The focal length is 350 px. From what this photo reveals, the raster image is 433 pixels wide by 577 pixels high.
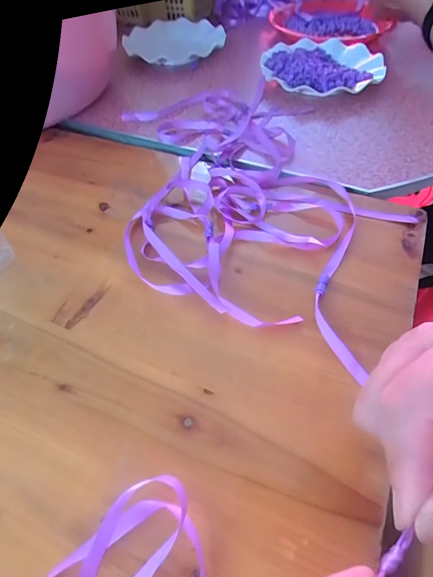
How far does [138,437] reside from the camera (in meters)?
0.245

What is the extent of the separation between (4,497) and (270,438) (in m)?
0.175

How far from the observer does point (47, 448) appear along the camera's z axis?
0.793ft

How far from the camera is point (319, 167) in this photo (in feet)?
1.399

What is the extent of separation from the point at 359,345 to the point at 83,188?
0.350 metres

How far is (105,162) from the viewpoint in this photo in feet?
1.487

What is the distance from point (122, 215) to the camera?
1.265 feet

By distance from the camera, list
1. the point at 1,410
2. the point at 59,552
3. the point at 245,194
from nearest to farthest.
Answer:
1. the point at 59,552
2. the point at 1,410
3. the point at 245,194

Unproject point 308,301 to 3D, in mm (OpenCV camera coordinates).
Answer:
(79, 11, 302)

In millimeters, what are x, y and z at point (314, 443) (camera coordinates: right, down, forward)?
(66, 104, 237)

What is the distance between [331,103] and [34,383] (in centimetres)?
53.1

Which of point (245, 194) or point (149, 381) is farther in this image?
point (245, 194)

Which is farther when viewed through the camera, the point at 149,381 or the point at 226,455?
the point at 149,381

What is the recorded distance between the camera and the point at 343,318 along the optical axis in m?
0.290

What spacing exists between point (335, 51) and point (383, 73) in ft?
0.417

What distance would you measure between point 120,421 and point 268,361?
118 mm

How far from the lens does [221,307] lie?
11.62 inches

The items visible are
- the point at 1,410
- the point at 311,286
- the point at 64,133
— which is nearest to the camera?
the point at 1,410

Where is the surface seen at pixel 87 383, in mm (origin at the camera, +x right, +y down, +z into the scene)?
(-99, 73, 269)

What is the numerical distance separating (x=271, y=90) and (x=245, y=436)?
53.3 cm

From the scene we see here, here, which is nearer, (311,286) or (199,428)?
(199,428)

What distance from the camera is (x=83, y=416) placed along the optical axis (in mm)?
254

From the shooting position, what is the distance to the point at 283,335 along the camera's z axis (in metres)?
0.286
